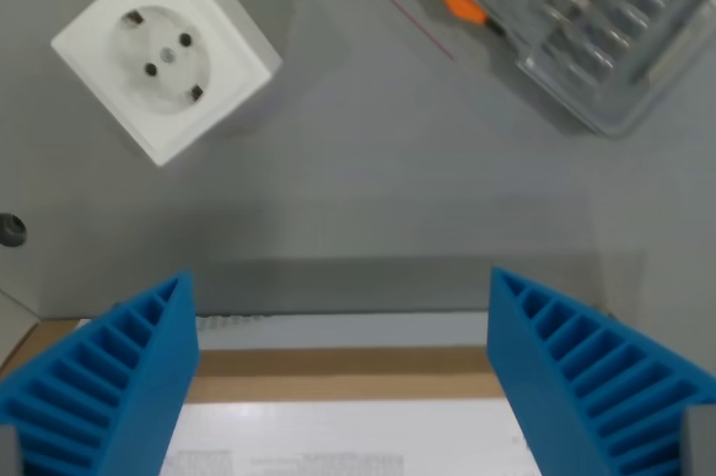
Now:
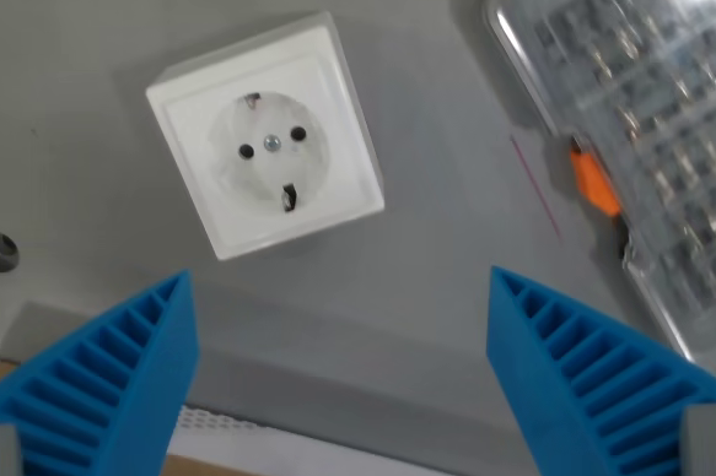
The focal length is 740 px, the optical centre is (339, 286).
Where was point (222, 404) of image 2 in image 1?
[230, 305]
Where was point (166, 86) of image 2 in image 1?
[65, 32]
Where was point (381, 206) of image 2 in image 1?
[268, 76]
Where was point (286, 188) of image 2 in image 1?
[193, 89]
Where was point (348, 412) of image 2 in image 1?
[336, 281]
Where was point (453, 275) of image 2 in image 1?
[377, 128]
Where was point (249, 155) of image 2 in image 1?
[154, 71]
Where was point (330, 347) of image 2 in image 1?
[299, 228]
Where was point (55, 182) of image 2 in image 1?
[30, 156]
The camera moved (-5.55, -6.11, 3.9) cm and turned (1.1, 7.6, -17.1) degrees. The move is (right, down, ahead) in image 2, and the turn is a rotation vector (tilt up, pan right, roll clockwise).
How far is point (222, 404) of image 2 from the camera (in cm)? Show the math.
Same point in image 1: (230, 305)
Lens distortion: small
Corrected for the turn = (230, 305) rotated by (-1.1, -7.6, 17.1) degrees = (126, 271)
Disparity in y = 271 - 404 = -133 px
Pixels from centre = 271 - 286 = -15 px
Depth = (focal length * move down - pixels from centre * move ahead) / disparity = (740 * (-6.11) - (-15) * 3.9) / (-133) = (-4521.4 - (-58.5)) / (-133) = -4462.9 / (-133) = 33.6 cm
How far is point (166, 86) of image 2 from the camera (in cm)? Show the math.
Same point in image 1: (65, 32)
Lens distortion: small
Corrected for the turn = (65, 32) rotated by (-1.1, -7.6, 17.1) degrees = (42, -52)
Disparity in y = -52 - 86 = -138 px
Pixels from centre = -52 - 286 = -338 px
Depth = (focal length * move down - pixels from centre * move ahead) / disparity = (740 * (-6.11) - (-338) * 3.9) / (-138) = (-4521.4 - (-1318.2)) / (-138) = -3203.2 / (-138) = 23.2 cm
